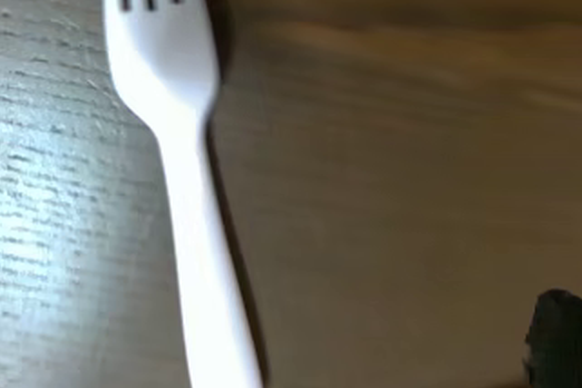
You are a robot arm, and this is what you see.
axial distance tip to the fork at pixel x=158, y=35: 6 cm
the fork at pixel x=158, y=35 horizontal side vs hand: left
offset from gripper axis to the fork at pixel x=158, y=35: left by 2 cm, up by 3 cm
